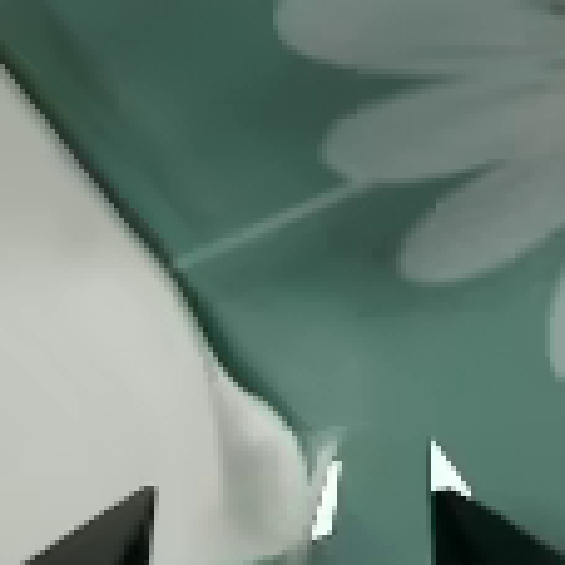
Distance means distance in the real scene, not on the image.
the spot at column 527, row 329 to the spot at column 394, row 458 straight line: 40 mm
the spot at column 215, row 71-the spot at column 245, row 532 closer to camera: the spot at column 215, row 71
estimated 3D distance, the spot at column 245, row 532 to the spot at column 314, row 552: 16 mm
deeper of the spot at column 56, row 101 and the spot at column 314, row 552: the spot at column 314, row 552
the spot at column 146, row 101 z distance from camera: 183 mm
